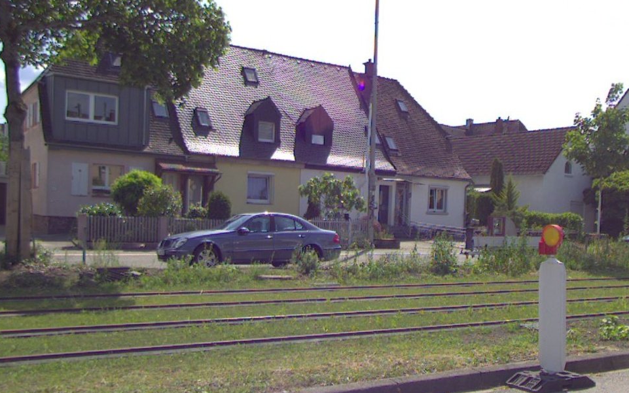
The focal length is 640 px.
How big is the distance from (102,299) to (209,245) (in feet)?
16.2

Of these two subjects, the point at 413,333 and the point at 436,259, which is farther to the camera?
the point at 436,259

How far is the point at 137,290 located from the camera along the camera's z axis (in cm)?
1161

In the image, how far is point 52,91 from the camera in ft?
86.5

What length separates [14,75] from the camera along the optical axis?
13.4 metres

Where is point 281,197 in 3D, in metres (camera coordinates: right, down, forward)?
(-1.59, 0.06, 31.75)

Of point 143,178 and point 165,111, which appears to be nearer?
point 143,178

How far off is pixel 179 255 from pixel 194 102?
683 inches

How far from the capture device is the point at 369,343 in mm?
7402

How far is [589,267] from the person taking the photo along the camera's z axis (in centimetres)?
1983

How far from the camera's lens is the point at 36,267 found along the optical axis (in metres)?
12.8

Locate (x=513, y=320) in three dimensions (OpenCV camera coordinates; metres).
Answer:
(2.98, 1.79, 9.49)

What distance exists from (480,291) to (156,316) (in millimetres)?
6973

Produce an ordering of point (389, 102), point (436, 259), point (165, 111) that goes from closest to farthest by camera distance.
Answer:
1. point (436, 259)
2. point (165, 111)
3. point (389, 102)

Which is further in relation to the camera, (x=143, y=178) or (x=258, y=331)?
(x=143, y=178)

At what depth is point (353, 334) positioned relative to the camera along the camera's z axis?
26.9ft

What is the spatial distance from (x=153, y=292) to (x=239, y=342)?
175 inches

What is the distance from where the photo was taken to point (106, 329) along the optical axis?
26.5 ft

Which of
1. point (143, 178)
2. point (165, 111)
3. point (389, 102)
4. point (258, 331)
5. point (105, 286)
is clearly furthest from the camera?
point (389, 102)

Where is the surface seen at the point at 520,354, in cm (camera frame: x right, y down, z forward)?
(219, 162, 671)

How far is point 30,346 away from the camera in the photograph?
23.1ft

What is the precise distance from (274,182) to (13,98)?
61.4ft

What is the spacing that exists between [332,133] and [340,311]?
25.0 meters
